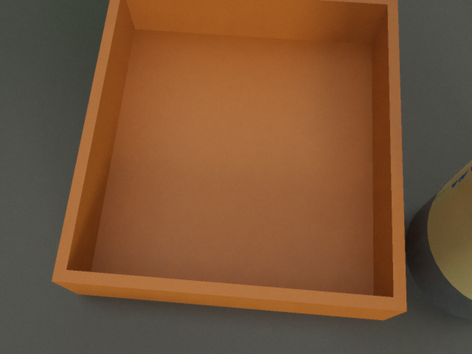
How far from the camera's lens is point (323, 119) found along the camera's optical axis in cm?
33.8

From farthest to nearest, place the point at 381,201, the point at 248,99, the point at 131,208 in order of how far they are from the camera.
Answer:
the point at 248,99 > the point at 131,208 > the point at 381,201

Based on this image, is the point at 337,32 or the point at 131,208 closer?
the point at 131,208

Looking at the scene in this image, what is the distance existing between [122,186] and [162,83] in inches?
2.96

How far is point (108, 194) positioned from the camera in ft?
1.054

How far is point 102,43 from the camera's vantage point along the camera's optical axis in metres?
0.311

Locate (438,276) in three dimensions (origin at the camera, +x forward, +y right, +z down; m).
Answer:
(0.272, 0.105, 0.052)

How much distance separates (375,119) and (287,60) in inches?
2.83

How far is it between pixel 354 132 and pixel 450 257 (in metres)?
0.111

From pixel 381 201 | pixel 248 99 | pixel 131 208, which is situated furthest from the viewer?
pixel 248 99

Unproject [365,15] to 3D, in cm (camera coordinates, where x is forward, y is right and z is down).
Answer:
(33.0, 8.1, -10.2)

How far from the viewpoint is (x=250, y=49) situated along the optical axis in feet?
1.171

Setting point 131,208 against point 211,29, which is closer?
point 131,208

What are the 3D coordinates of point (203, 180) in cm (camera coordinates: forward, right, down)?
(32.4, -2.0, 0.2)

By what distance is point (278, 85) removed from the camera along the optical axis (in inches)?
13.66

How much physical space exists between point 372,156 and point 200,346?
0.154 m

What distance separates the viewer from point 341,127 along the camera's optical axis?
13.22 inches

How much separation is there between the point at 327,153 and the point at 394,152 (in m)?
0.054

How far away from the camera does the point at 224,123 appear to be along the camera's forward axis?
33.8cm

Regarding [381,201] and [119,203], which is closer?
[381,201]

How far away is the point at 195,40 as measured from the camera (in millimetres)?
360

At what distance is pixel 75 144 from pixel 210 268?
119 mm

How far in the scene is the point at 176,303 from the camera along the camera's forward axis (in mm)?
301
